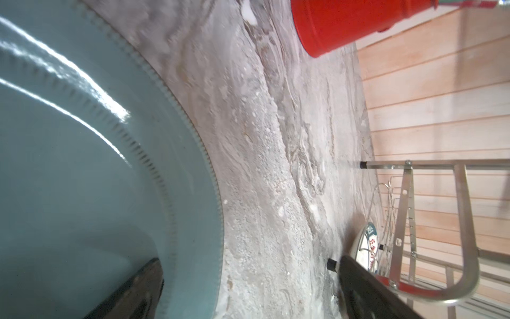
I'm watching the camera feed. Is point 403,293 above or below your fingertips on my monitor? below
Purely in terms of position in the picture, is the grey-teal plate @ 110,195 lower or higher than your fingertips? higher
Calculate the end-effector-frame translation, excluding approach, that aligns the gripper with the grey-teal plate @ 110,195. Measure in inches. left 2.6 in, then up 1.4 in
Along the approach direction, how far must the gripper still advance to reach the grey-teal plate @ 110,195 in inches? roughly 0.4 in
